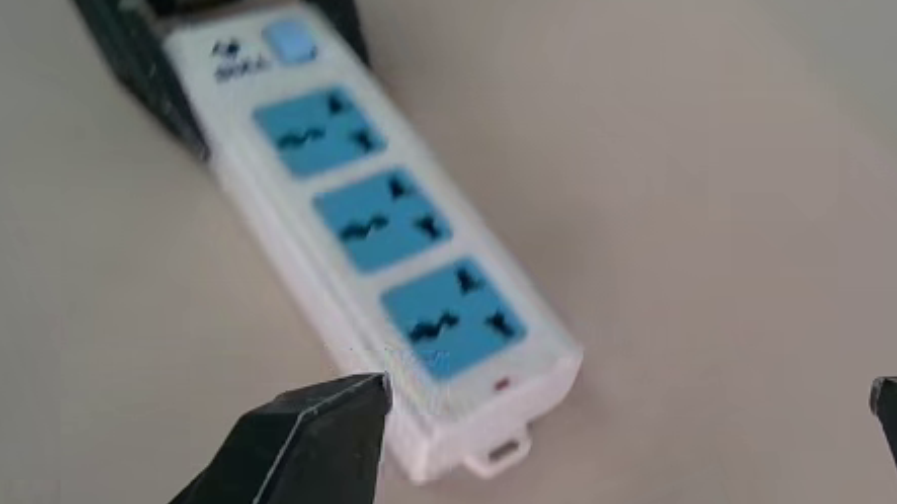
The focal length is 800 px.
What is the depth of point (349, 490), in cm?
8.8
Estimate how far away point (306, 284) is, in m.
0.248
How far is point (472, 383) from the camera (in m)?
0.229
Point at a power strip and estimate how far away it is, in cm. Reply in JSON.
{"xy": [383, 252], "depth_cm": 24.4}
